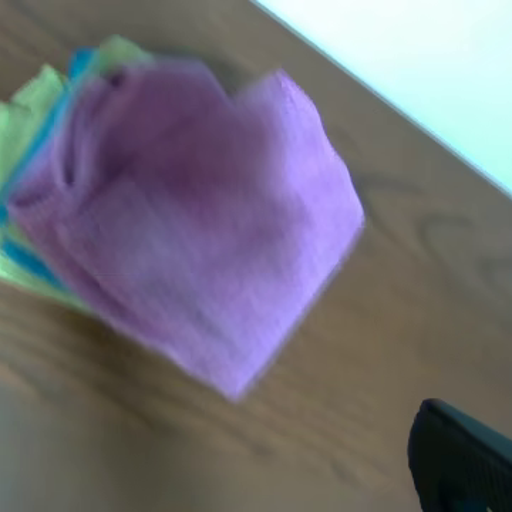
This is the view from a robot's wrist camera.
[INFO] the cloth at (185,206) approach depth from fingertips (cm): 13
